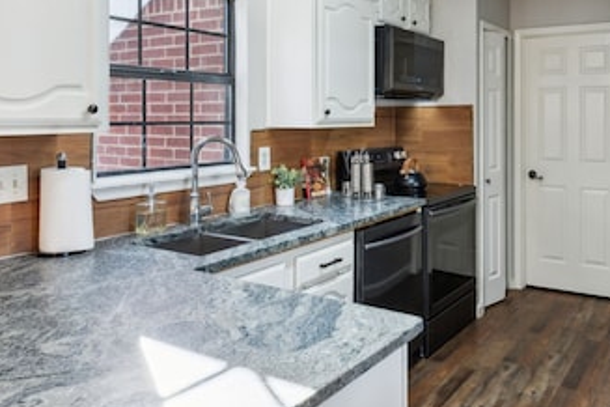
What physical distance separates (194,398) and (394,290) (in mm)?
2045

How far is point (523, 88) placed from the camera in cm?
430

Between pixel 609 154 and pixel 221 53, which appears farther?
pixel 609 154

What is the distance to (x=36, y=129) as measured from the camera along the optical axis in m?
1.89

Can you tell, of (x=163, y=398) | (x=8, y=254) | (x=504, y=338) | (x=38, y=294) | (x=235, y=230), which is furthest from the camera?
(x=504, y=338)

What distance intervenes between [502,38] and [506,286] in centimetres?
192

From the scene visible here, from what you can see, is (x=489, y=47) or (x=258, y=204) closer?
(x=258, y=204)

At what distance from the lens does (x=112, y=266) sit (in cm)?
204

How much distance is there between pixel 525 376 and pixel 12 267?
2.40m

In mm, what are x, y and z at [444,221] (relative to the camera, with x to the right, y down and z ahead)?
(843, 105, 3388)

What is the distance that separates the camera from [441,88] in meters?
3.81

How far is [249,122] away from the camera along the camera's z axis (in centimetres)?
301

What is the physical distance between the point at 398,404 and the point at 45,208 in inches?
56.7

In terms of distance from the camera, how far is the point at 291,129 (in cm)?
325

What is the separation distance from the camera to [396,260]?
301 centimetres

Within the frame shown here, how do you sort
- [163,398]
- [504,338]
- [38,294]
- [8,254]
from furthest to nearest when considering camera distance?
[504,338]
[8,254]
[38,294]
[163,398]

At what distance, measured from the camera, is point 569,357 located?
322cm

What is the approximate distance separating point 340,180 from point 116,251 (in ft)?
5.34

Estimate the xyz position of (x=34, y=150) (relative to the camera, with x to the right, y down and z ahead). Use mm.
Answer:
(-938, -203, 2215)

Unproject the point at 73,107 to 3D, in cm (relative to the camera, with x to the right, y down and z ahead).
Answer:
(-72, -32, 196)

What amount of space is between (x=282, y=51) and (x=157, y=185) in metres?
0.95

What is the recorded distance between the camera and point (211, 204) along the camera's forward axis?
2.87m

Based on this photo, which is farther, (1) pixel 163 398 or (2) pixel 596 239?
(2) pixel 596 239
